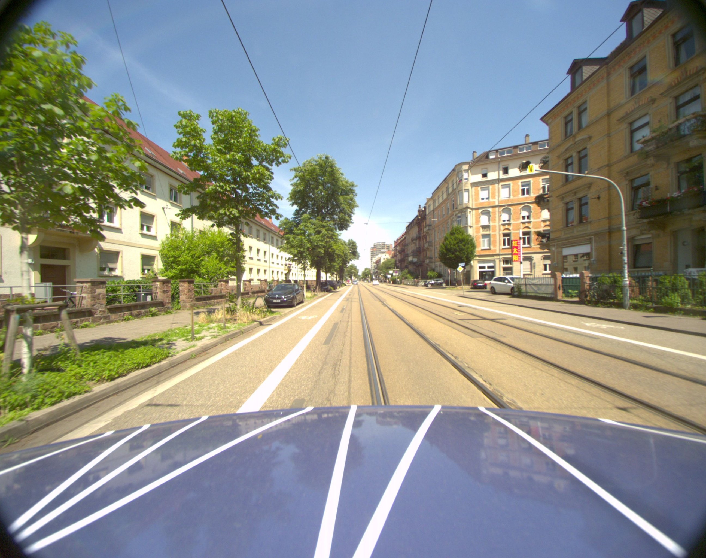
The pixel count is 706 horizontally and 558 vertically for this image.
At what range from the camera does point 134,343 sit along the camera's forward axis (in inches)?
265

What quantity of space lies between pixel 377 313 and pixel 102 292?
430 inches

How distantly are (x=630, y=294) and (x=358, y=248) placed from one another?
6333 cm

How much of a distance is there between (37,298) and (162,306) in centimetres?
545

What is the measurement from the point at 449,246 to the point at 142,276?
110 feet

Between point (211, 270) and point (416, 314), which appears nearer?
point (416, 314)

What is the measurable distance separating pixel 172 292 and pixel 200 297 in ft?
5.42

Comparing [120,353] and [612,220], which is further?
[612,220]

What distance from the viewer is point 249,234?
111 feet

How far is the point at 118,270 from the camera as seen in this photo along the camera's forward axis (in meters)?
15.4

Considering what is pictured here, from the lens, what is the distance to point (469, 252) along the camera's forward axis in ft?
112

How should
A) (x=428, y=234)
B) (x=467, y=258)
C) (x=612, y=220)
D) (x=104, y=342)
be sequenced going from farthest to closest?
(x=428, y=234), (x=467, y=258), (x=612, y=220), (x=104, y=342)

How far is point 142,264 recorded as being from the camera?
56.4 feet

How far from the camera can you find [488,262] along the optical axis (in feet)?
128

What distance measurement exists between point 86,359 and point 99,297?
526cm

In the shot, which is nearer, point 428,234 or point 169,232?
point 169,232

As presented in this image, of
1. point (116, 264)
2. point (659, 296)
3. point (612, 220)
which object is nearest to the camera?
point (659, 296)

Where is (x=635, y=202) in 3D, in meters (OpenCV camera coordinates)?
(18.47, -5.24, 16.32)

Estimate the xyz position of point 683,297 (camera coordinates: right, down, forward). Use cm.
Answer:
(1188, 58, 894)

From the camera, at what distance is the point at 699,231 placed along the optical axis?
12.5 m

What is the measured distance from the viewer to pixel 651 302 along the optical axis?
32.5 feet

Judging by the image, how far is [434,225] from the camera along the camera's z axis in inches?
2168

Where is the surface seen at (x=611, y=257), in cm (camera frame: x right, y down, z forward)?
(1748, -161, 1683)
